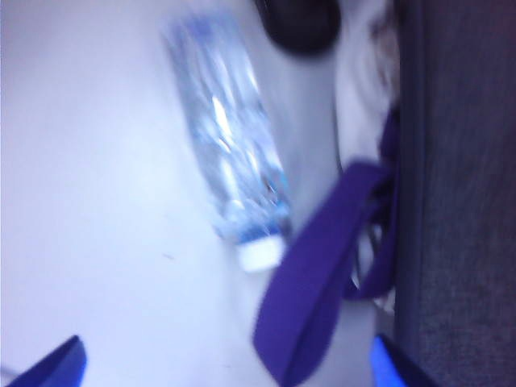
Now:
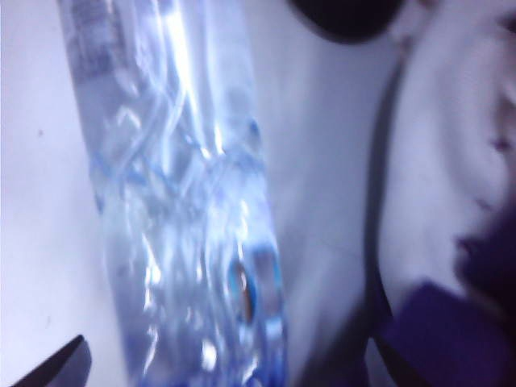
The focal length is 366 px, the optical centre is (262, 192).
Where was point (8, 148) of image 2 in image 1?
[147, 133]
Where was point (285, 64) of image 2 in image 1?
[281, 75]
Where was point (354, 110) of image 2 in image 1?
[325, 93]
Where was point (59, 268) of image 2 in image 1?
[176, 190]
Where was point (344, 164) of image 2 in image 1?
[324, 123]
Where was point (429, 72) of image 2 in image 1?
[351, 59]
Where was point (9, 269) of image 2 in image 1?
[152, 193]
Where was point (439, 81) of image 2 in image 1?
[355, 62]
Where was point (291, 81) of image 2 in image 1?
[286, 82]
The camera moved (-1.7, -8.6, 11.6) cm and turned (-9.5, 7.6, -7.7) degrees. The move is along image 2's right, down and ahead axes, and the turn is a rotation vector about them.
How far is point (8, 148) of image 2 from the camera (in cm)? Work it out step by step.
Same point in image 1: (147, 133)
Lens distortion: small
Without the rotation = (147, 133) rotated by (9.5, -7.6, 7.7) degrees = (98, 43)
Disparity in y = 43 - 148 = -105 px
Pixels from centre = 43 - 192 = -149 px
Depth = (focal length × move down - pixels from centre × move ahead) / disparity = (366 × (-8.6) - (-149) × 11.6) / (-105) = (-3147.6 - (-1728.4)) / (-105) = -1419.2 / (-105) = 13.5 cm
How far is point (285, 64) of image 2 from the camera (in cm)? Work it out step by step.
Same point in image 1: (281, 75)
Lens distortion: small
Without the rotation = (281, 75) rotated by (9.5, -7.6, 7.7) degrees = (253, 5)
Disparity in y = 5 - 64 = -59 px
Pixels from centre = 5 - 192 = -187 px
Depth = (focal length × move down - pixels from centre × move ahead) / disparity = (366 × (-8.6) - (-187) × 11.6) / (-59) = (-3147.6 - (-2169.2)) / (-59) = -978.4 / (-59) = 16.6 cm
